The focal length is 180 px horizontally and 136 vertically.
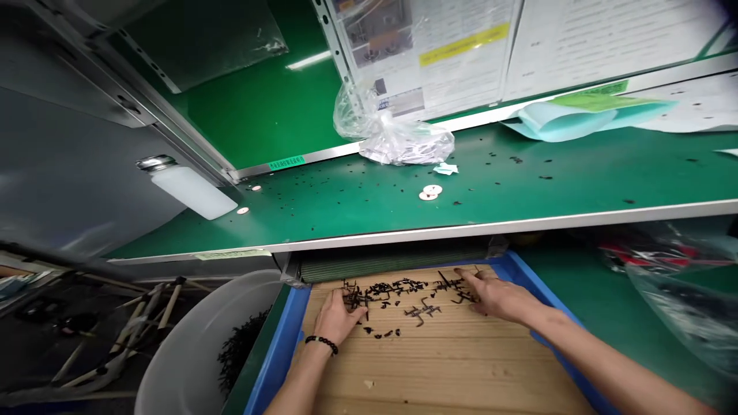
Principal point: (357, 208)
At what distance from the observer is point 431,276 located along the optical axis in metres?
0.483

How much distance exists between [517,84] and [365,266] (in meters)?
0.505

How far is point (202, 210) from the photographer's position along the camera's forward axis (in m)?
0.288

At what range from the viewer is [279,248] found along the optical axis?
201 millimetres

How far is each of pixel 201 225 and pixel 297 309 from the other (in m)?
0.375

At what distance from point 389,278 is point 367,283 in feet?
0.212

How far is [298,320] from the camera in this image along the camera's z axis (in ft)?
1.560

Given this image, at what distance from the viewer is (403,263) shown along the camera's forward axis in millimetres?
417

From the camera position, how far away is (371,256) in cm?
41.7

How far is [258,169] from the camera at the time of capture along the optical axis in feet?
1.448

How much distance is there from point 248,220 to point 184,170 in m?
0.131

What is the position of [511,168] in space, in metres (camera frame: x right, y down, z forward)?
(0.170, -0.059, 0.203)

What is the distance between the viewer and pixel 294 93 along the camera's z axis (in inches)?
18.78

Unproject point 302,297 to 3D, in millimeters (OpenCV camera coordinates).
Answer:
(-153, 326, 505)

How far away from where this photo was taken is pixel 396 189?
23.0cm

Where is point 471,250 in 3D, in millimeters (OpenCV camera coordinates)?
(247, 120, 399)
